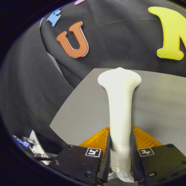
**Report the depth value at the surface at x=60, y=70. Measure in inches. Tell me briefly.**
The surface at x=60, y=70 is at a depth of 27.6 inches.

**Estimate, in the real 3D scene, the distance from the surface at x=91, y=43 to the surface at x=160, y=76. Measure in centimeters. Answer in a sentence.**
The segment joining the surface at x=91, y=43 and the surface at x=160, y=76 has a length of 34.4 centimeters.

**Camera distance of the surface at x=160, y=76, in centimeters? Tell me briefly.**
The depth of the surface at x=160, y=76 is 14.2 centimeters.

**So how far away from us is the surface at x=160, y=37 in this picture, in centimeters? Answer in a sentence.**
The camera sees the surface at x=160, y=37 at a depth of 14.8 centimeters.

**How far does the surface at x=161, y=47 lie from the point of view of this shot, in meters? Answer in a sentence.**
Along the camera's viewing axis, the surface at x=161, y=47 is 0.179 meters out.

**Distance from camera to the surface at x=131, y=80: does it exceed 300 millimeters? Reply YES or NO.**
NO

